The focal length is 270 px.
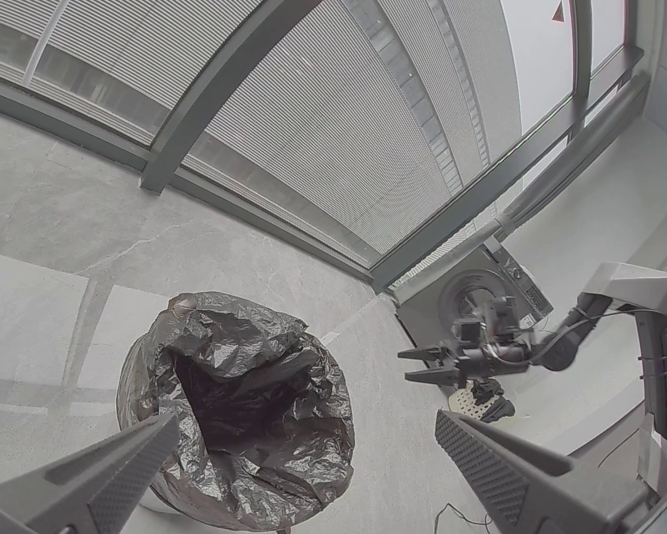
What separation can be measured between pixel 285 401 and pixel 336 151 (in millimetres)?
929

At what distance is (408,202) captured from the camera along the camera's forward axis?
56.99 inches

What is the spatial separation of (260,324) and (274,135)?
768 mm

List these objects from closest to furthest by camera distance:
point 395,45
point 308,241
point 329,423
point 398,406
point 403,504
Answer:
point 329,423, point 403,504, point 395,45, point 398,406, point 308,241

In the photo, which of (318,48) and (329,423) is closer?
(329,423)

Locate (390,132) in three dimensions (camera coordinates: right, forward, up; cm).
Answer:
(23.9, 104.6, 54.6)

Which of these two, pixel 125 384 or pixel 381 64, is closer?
pixel 125 384

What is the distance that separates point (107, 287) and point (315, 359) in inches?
15.63

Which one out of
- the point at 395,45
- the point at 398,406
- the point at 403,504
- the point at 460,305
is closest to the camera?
the point at 403,504

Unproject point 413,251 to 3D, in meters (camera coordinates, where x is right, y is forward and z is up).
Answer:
(0.505, 1.701, 0.101)

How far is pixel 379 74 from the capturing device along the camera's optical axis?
2.720 ft

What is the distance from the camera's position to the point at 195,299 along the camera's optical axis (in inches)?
8.96

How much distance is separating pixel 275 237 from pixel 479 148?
47.37 inches

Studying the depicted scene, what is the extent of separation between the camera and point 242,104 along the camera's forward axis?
0.72 metres

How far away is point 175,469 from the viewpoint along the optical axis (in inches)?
4.96

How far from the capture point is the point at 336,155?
1.02 metres

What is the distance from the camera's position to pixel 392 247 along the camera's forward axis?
1716 millimetres

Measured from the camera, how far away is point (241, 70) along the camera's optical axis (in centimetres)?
56.4

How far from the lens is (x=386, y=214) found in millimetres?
1443

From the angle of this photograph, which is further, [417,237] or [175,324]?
[417,237]

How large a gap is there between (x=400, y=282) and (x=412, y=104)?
4.072 ft

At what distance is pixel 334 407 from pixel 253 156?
33.16 inches

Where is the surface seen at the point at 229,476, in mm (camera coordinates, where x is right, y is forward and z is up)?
(-79, 170, -166)
